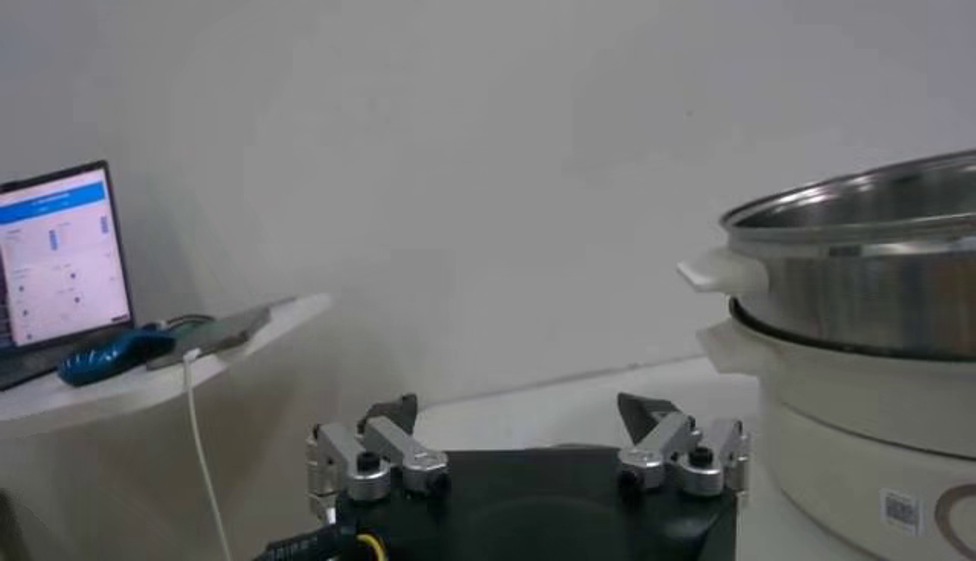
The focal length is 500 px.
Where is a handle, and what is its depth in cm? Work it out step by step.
Location: (723, 272)
Endpoints: (679, 271), (766, 271)
Span in pixels = 766 - 679 = 87 px
True span ≈ 5.9 cm
Distance from the camera = focal length × true span / span in pixels = 500 × 5.9 / 87 = 33.9 cm
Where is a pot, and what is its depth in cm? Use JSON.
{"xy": [845, 261], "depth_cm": 26.6}
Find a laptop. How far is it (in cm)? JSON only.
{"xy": [66, 301], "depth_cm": 71.3}
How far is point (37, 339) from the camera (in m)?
0.71
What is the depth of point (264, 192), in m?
0.76
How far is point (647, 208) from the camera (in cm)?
67.1
